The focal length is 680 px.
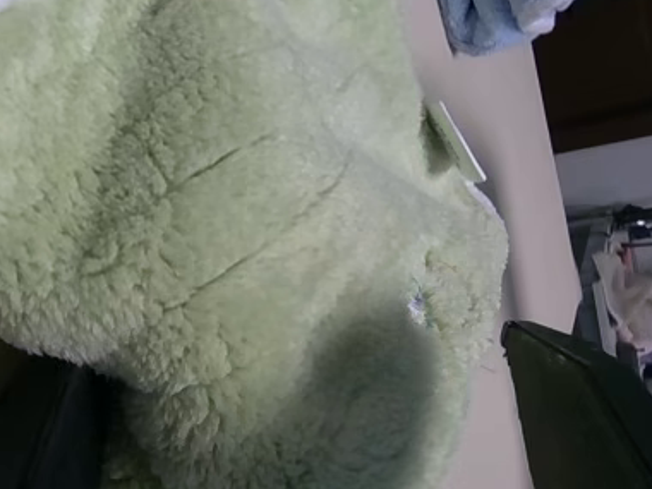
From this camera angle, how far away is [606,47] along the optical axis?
1.887 metres

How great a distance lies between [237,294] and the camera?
10.5cm

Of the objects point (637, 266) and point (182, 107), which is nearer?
point (182, 107)

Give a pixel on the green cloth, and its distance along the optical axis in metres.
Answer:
(213, 242), 0.103 metres

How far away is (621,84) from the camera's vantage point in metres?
1.898

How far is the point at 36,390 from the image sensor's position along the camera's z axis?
8.8 centimetres

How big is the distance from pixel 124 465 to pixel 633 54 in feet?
6.624

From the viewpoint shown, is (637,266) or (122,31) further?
(637,266)

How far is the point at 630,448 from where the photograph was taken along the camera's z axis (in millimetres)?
83

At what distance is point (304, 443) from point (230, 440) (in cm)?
1.3

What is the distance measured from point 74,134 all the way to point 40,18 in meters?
0.017

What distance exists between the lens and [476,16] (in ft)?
1.277

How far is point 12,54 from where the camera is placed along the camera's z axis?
0.090 meters

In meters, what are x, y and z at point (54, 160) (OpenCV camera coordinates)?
(-0.039, -0.012, 0.094)

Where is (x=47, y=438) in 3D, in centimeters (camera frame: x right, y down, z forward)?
(-3.4, 2.4, 7.8)

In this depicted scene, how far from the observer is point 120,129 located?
4.02 inches

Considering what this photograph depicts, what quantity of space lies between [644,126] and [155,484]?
6.654 ft

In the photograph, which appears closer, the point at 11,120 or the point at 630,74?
the point at 11,120
